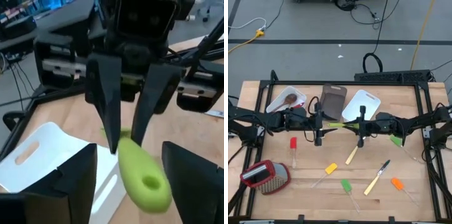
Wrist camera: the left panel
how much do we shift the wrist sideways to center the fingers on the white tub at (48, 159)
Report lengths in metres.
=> Left by 0.136 metres
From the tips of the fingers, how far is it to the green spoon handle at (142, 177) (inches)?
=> About 1.4 inches
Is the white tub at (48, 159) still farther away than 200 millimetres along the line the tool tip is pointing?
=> Yes
